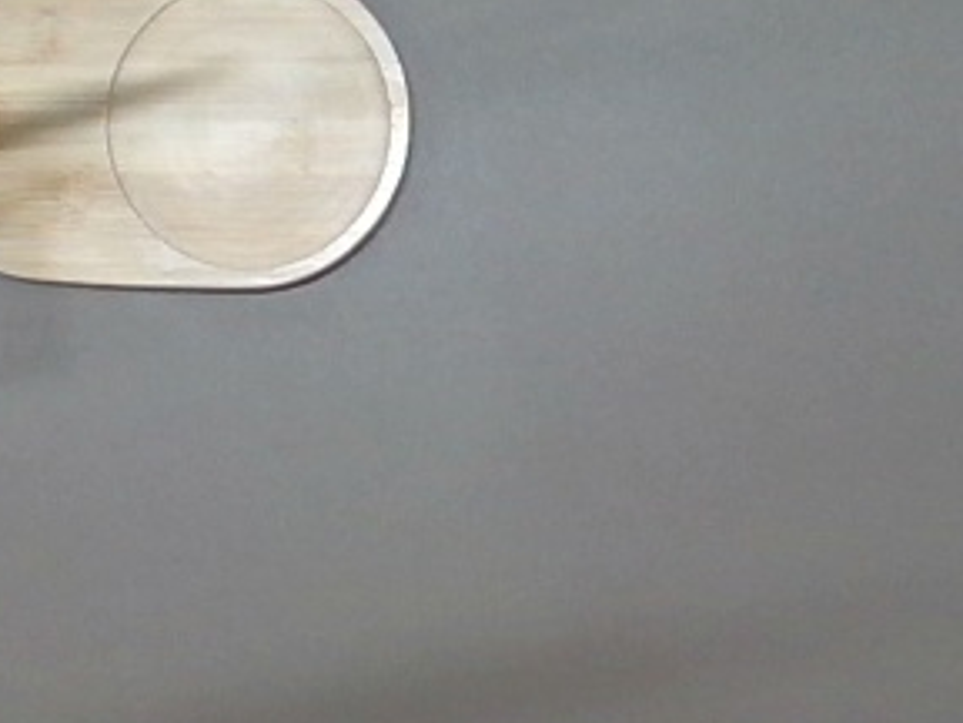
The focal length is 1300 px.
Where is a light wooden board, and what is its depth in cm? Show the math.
Pixel: (202, 112)
Edges: (1, 123), (406, 123)
Size in pixels = 406 - 1 = 405 px
True size: about 17.1 cm
Depth = focal length * true size / size in pixels = 1300 * 17.1 / 405 = 54.9 cm
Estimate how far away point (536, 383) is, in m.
0.55
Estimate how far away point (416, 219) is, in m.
0.55
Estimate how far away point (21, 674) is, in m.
0.58
